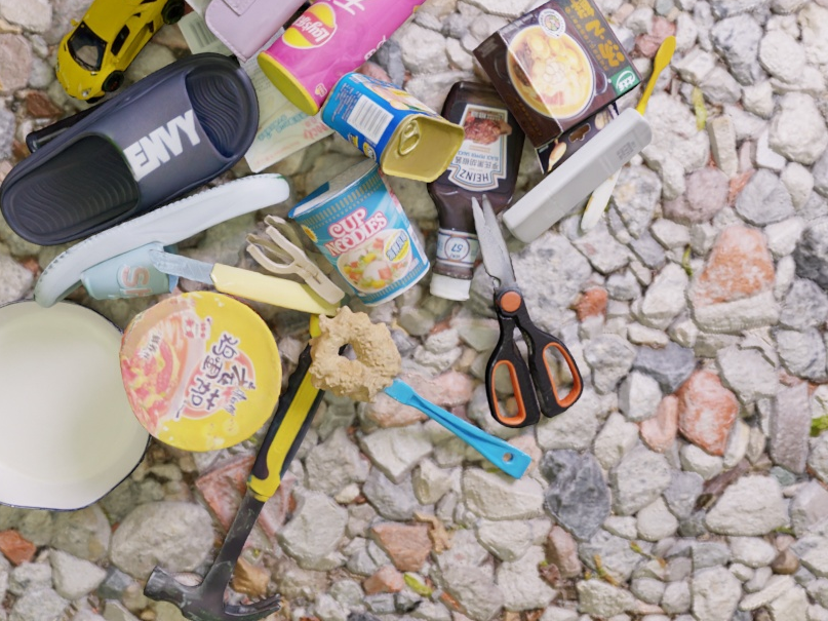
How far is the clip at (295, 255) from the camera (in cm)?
84.6
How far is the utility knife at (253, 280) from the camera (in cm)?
83.0
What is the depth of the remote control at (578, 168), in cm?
83.7
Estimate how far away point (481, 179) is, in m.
0.835
